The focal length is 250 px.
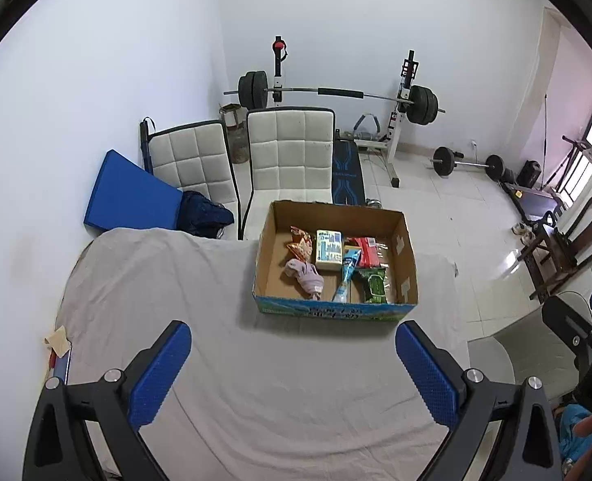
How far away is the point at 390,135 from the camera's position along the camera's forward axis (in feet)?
6.26

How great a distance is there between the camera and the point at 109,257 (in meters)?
0.57

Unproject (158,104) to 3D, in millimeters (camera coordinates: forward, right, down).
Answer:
(913, -641, -642)

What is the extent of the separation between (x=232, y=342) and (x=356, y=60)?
6.668ft

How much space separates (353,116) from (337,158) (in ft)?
1.69

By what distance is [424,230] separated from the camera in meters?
1.58

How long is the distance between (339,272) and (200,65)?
155.8 cm

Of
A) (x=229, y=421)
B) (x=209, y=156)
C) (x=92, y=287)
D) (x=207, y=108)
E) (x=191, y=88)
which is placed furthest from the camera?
(x=207, y=108)

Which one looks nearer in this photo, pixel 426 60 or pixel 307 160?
pixel 307 160

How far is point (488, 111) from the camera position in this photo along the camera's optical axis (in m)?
1.63

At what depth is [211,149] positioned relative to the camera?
3.188 ft

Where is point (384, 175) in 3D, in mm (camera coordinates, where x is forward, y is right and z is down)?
(1951, 737, -543)

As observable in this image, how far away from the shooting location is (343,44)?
145.2 cm

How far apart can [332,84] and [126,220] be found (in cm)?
180.3

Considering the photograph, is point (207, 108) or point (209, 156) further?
point (207, 108)

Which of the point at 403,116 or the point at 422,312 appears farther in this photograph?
the point at 403,116

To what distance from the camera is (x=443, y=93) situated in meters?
1.64

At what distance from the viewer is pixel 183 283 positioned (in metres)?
0.56

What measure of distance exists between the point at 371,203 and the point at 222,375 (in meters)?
1.40

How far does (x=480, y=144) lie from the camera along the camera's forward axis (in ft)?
6.36

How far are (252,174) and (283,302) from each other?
2.686 feet

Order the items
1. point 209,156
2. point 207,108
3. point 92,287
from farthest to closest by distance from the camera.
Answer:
point 207,108 > point 209,156 > point 92,287

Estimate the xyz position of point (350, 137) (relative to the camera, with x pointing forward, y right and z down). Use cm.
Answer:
(202.2, 47.7, -90.2)
